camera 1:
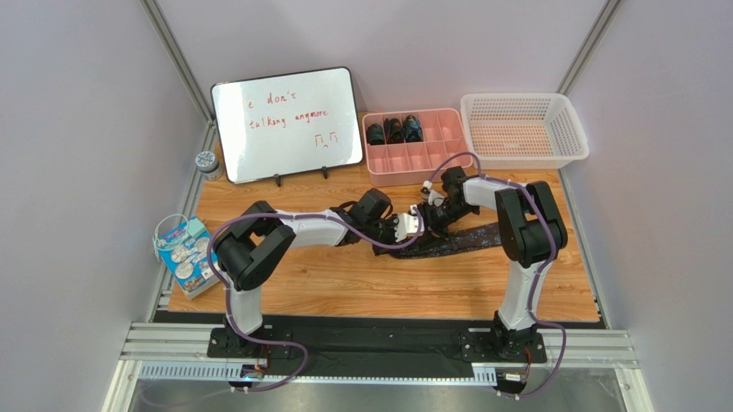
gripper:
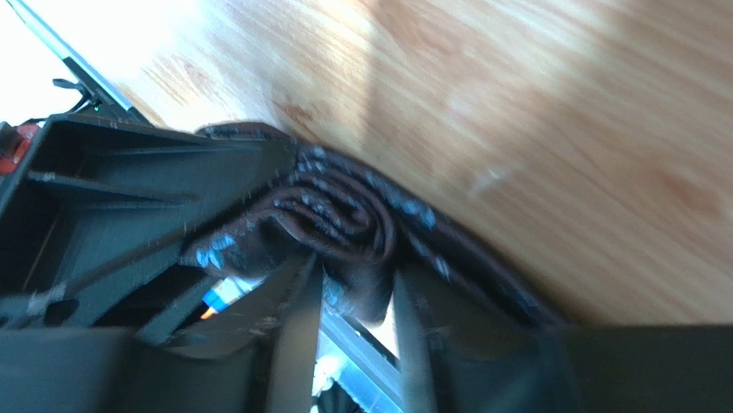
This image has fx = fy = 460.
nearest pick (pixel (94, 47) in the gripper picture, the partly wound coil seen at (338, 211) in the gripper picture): The partly wound coil seen at (338, 211) in the gripper picture
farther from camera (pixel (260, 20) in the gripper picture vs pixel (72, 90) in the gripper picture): Pixel (72, 90) in the gripper picture
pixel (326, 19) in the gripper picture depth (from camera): 10cm
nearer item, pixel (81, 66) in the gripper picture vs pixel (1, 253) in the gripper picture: Pixel (1, 253) in the gripper picture
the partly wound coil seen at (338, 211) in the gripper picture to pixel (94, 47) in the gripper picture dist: 34cm
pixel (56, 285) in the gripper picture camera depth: 13cm
